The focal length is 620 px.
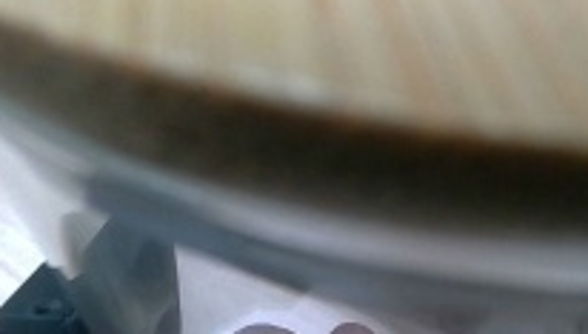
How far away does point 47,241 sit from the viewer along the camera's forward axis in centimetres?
23.1

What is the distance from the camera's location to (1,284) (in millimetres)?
222

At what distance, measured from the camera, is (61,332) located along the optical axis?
73 mm

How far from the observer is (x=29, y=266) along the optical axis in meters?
0.23

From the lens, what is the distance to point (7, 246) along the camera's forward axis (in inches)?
9.14

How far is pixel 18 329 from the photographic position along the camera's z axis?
7.3 cm
